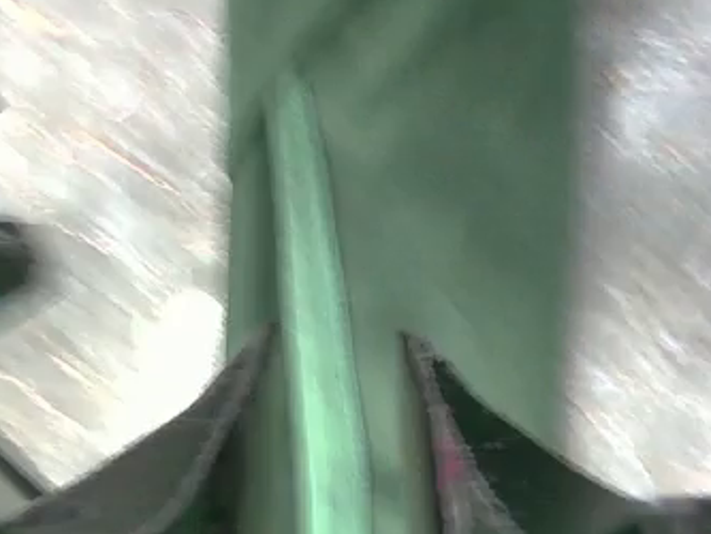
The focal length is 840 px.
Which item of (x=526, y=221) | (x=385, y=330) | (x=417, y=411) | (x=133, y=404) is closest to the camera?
(x=417, y=411)

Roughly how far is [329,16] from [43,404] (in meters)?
0.21

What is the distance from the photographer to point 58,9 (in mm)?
244

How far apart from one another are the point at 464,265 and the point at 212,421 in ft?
0.32

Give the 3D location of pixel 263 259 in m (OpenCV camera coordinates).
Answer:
(-0.024, -0.002, 0.217)

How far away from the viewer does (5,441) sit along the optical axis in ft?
1.15

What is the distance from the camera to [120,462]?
0.09 meters

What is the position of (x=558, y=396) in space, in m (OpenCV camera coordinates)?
(0.046, 0.029, 0.192)

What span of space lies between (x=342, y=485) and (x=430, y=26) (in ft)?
0.38

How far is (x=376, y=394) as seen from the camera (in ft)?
0.67

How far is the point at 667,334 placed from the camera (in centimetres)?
17.2

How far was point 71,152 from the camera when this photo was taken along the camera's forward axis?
262mm

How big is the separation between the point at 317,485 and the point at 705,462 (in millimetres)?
94

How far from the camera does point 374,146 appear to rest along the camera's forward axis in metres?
0.19

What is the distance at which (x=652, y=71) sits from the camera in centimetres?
15.6

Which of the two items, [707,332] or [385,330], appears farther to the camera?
[385,330]

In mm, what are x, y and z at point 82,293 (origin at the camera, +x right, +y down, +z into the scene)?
(-93, 9, 284)

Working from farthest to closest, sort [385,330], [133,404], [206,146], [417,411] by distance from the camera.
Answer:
1. [133,404]
2. [206,146]
3. [385,330]
4. [417,411]

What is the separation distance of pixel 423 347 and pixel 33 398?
23.7 centimetres

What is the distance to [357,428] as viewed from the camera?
20.8 centimetres

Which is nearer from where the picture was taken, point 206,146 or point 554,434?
point 554,434

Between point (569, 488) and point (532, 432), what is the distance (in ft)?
0.39
